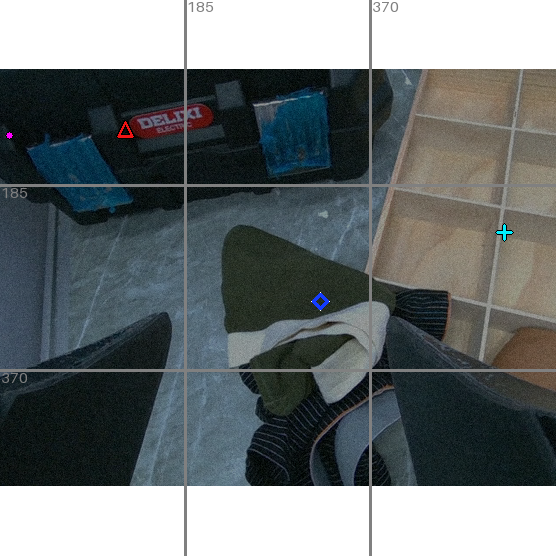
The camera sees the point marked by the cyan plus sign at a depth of 399 mm.
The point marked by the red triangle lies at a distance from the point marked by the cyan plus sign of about 402 mm.
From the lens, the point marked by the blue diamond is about 366 mm away.
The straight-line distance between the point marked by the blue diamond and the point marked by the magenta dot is 327 mm.
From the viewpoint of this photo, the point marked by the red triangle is 354 mm away.
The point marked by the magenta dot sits 352 mm from the camera.
